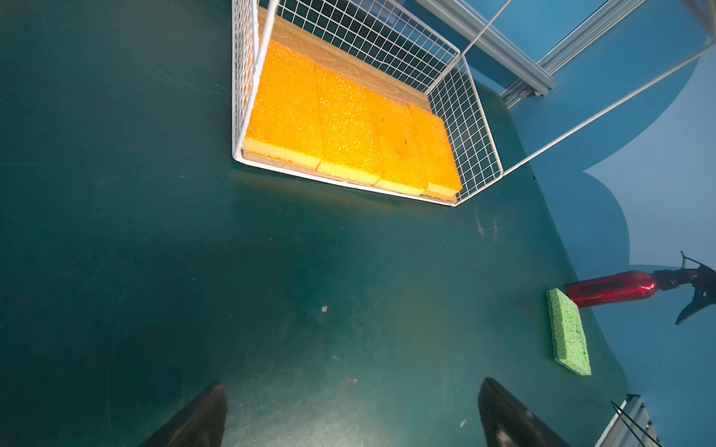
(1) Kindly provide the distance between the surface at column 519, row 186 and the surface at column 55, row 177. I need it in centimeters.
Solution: Around 67.4 centimeters
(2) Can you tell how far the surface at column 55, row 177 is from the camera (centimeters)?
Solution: Around 15.7 centimeters
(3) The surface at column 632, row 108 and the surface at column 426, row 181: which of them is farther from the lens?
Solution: The surface at column 632, row 108
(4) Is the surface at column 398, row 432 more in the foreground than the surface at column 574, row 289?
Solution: Yes
